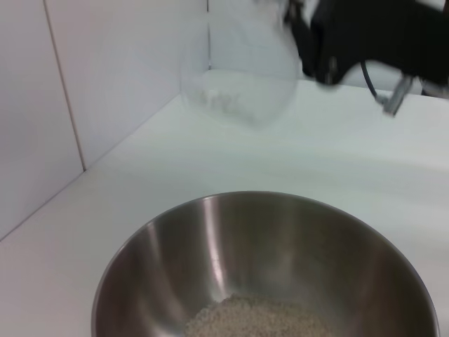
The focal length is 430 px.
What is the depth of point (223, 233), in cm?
37.9
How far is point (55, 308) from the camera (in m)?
0.388
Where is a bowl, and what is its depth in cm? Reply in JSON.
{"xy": [281, 247], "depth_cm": 38.2}
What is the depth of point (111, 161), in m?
0.586
